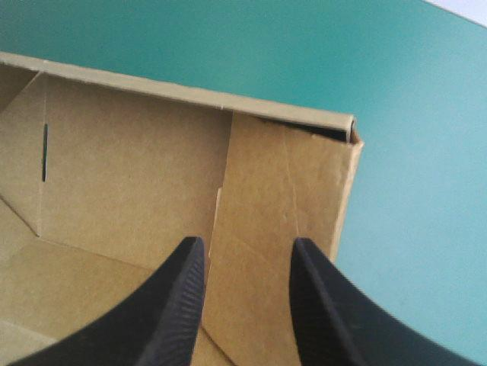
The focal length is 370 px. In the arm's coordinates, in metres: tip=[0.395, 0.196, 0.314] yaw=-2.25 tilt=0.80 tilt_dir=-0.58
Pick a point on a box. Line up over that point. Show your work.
Box: at (120, 165)
Spot straight below the gripper: (262, 299)
Error right in the image ≈ -0.133 m
Error up in the image ≈ 0.122 m
Image right, in the arm's axes = (cos(yaw), sin(yaw)) = (cos(-2.25), sin(-2.25)) = (-0.628, -0.778)
Image up, in the arm's axes = (-sin(yaw), cos(yaw)) = (0.778, -0.628)
Move = error right · image right + error up · image up = -0.133 · (-0.628, -0.778) + 0.122 · (0.778, -0.628) = (0.178, 0.027) m
New position = tip + move = (0.395, 0.196) + (0.178, 0.027) = (0.573, 0.223) m
Distance to move = √(0.178² + 0.027²) = 0.180 m
Lined up already (within 0.02 m)? 0.180 ≥ 0.02, so no
